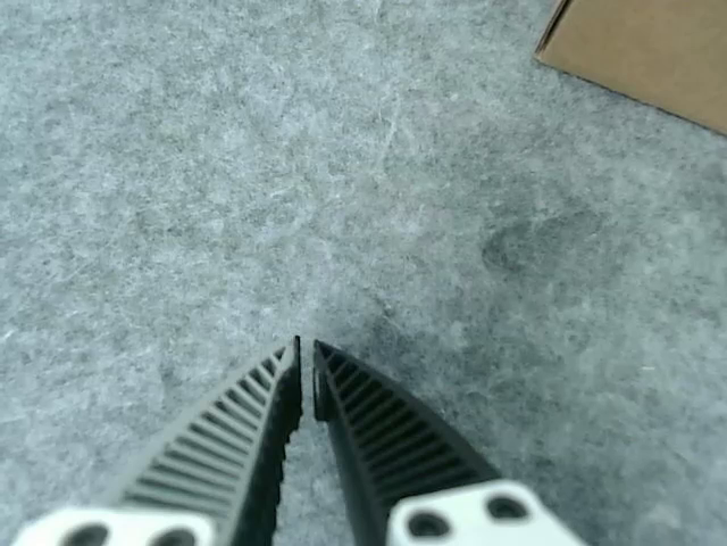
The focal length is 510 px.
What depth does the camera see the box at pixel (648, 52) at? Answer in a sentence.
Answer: The depth is 17.4 centimeters.
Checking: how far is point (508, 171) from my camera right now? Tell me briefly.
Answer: 18.8 centimeters or so.
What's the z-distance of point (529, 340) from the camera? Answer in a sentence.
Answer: I'd say 17.4 centimeters.
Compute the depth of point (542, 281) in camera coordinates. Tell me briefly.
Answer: 17.8 centimeters or so.
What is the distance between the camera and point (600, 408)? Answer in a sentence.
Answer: It's 16.8 centimeters away.
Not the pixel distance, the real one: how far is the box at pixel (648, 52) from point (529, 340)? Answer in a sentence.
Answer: That's roughly 10.5 centimeters.
